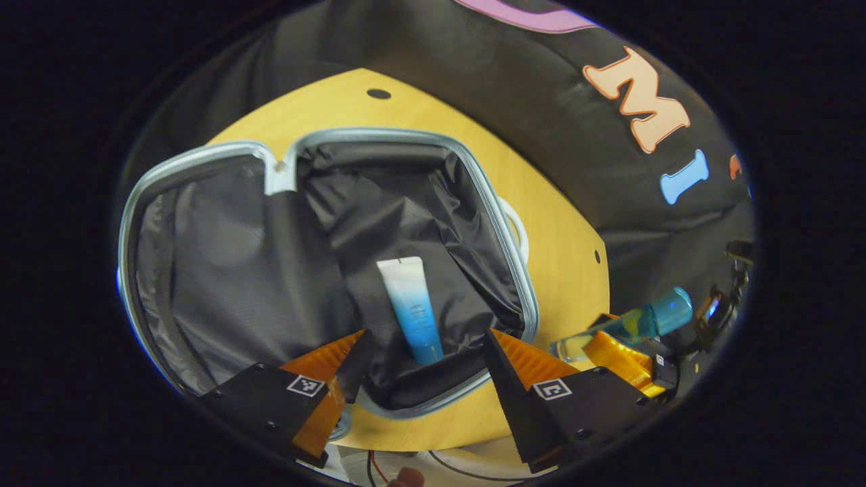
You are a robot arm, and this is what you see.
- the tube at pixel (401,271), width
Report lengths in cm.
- around 3.6 cm
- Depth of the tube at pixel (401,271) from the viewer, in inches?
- around 8.5 in
